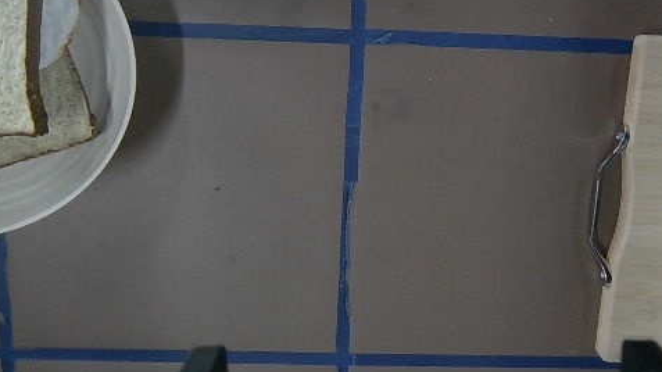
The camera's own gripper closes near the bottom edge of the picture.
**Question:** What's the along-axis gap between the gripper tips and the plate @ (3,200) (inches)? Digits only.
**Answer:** 10.6

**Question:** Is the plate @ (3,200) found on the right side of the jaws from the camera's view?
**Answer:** no

